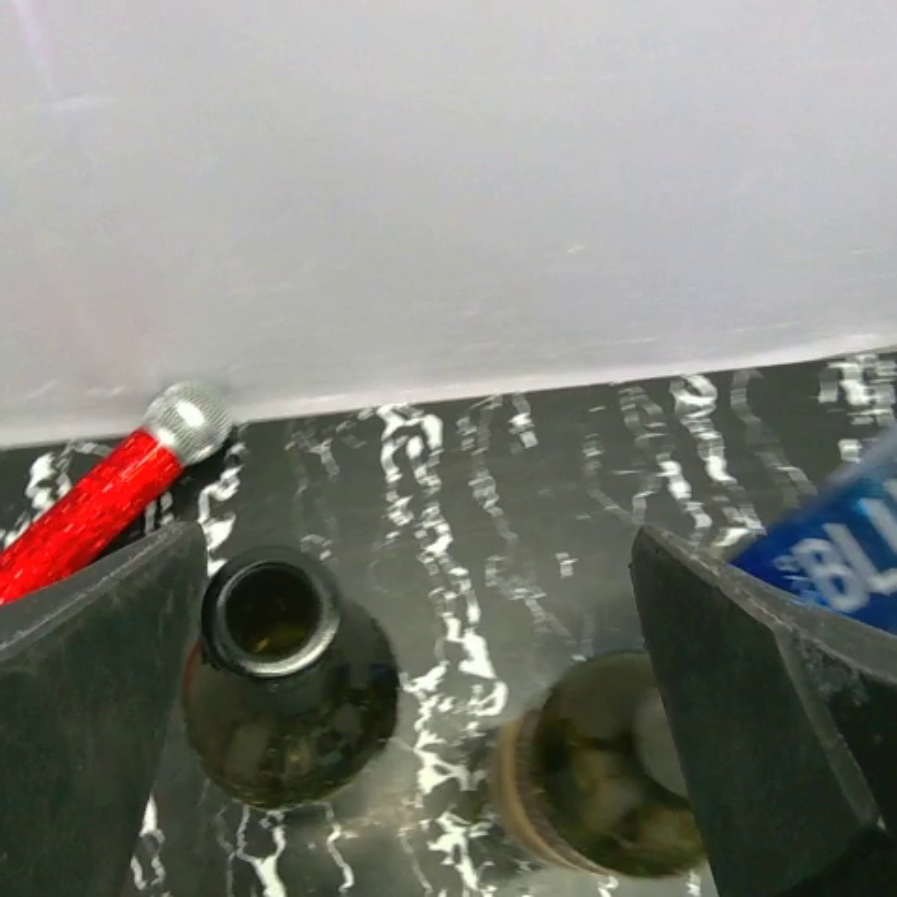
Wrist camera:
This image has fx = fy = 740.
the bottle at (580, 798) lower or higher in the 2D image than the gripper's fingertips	lower
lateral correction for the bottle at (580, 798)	right
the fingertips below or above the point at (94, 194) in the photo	below
